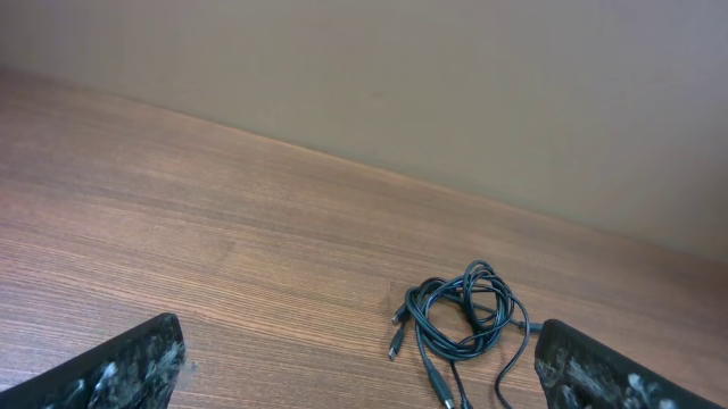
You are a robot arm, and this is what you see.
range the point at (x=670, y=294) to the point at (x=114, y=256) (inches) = 28.8
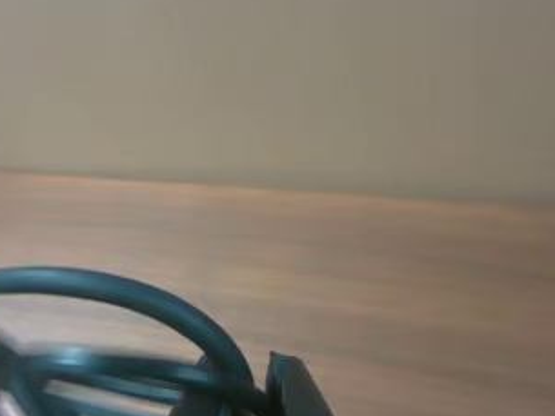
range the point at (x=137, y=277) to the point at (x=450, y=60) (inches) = 15.8
